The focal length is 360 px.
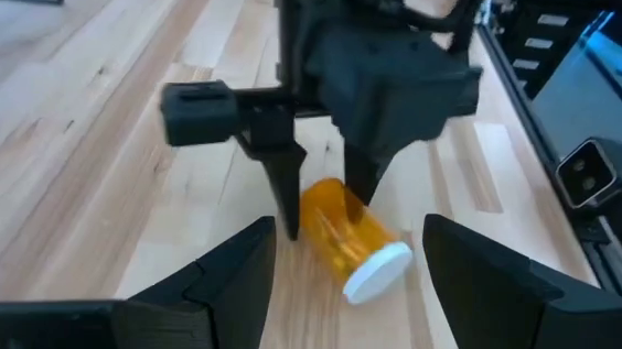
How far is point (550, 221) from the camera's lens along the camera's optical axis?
0.28 meters

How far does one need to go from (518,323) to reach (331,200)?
0.16m

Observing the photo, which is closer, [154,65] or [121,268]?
[121,268]

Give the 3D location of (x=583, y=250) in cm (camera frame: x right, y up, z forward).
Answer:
(20.9, -5.8, 26.9)

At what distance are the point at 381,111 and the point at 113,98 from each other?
28.3 centimetres

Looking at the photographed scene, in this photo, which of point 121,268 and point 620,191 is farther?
point 620,191

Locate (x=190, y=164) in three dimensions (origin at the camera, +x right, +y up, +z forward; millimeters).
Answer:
(-95, 8, 284)

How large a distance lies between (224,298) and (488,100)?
0.39 m

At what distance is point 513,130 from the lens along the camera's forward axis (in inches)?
13.81

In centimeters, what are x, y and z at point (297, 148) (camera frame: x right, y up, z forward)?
(-0.7, 1.4, 18.8)

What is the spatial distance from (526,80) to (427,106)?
2.165 feet

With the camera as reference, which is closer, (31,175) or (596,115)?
(31,175)

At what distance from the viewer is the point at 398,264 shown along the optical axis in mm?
200

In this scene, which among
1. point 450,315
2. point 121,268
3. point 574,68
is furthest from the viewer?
point 574,68

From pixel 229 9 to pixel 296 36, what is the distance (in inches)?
12.74

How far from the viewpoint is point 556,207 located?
0.29 m

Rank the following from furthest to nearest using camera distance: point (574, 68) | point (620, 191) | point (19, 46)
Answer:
point (574, 68)
point (19, 46)
point (620, 191)

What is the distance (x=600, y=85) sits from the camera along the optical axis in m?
2.04

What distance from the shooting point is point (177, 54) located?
0.38 m

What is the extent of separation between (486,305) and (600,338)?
2.7 centimetres

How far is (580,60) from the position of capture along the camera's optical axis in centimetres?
221.8

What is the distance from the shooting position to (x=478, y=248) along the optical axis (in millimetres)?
80

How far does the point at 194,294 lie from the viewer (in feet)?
0.20
